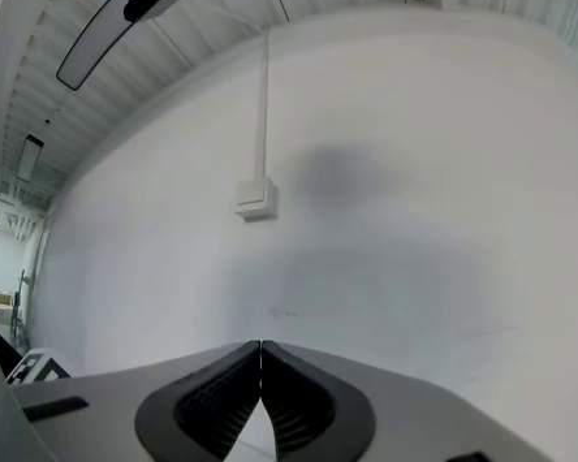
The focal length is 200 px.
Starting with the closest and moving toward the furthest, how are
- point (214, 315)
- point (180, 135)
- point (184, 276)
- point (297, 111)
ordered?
point (214, 315), point (184, 276), point (297, 111), point (180, 135)

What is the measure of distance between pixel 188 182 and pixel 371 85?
680 millimetres

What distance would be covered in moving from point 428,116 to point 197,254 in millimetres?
745

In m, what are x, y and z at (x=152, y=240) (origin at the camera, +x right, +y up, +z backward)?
(-0.472, -0.025, -0.590)

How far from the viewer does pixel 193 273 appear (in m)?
0.495

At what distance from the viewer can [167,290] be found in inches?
19.88

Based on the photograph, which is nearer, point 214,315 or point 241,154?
point 214,315

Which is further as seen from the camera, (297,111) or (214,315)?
(297,111)

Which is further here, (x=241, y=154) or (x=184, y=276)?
(x=241, y=154)

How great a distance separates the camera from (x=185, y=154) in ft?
2.228

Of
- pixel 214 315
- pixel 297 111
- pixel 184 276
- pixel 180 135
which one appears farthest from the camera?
pixel 180 135

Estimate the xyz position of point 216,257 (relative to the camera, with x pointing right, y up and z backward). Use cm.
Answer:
(-18.9, -6.7, -49.0)

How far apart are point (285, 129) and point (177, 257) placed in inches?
19.87

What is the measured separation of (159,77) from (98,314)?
5.161ft

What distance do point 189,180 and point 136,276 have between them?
39.8 centimetres

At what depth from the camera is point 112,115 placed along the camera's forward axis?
4.032 feet

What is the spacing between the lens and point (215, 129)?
0.669 metres

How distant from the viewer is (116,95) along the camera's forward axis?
107.2cm

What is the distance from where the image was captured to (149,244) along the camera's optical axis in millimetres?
591

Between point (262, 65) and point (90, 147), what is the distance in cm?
223.7

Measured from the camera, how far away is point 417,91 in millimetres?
485

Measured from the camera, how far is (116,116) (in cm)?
126.0

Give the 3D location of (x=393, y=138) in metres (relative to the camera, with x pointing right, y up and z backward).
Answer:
(0.268, 0.235, -0.460)
